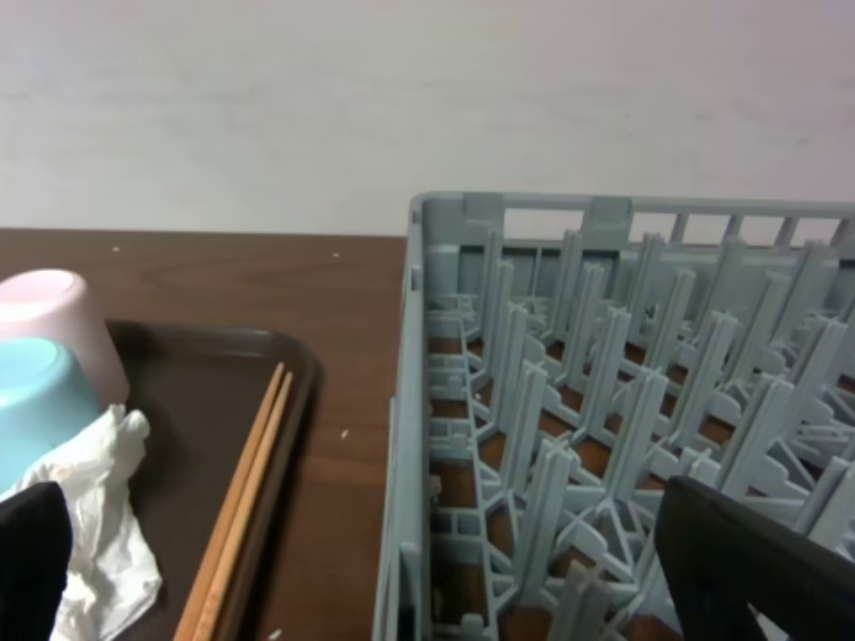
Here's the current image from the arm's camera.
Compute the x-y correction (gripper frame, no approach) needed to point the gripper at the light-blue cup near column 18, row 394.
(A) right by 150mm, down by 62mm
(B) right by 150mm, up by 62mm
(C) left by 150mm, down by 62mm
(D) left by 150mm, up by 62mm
(C) left by 150mm, down by 62mm
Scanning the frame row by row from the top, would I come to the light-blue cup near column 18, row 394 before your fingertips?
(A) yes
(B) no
(A) yes
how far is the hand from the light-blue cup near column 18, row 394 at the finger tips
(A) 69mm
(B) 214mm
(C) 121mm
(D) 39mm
(B) 214mm
